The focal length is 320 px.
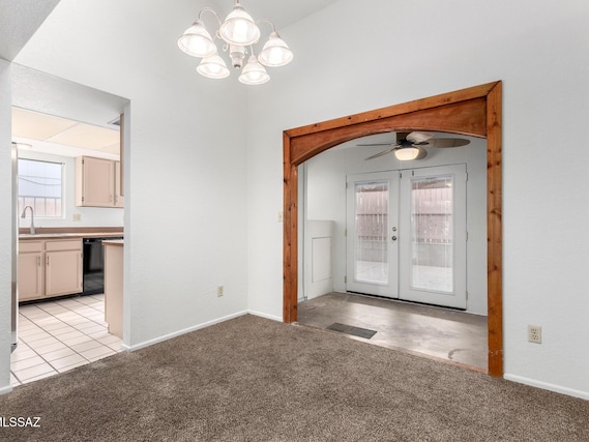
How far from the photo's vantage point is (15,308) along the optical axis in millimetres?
2725

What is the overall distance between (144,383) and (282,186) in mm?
2238

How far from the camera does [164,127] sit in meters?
2.97

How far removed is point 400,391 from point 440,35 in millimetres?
2700

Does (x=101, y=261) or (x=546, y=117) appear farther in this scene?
(x=101, y=261)

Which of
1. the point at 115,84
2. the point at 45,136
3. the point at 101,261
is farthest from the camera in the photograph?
the point at 101,261

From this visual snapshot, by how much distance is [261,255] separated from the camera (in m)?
3.77

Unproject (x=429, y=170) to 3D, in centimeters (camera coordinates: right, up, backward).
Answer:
(191, 72, -465)

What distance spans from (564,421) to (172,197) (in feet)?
10.6

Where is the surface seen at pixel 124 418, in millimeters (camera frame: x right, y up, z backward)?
(-959, -1114, -1767)

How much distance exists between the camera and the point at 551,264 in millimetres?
2195

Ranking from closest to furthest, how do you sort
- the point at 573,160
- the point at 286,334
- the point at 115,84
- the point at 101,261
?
the point at 573,160, the point at 115,84, the point at 286,334, the point at 101,261

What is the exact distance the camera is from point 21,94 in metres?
2.49

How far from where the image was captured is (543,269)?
2215mm

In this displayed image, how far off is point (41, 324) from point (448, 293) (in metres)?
5.04

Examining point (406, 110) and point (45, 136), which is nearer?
point (406, 110)

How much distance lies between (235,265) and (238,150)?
1.36 m

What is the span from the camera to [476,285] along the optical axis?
14.0ft

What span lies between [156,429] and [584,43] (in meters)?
3.43

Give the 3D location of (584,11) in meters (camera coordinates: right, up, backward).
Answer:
(1.84, 1.33, -2.10)

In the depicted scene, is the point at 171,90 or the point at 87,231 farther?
the point at 87,231

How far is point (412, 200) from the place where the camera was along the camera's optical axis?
481 cm

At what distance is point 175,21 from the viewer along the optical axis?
9.97 ft
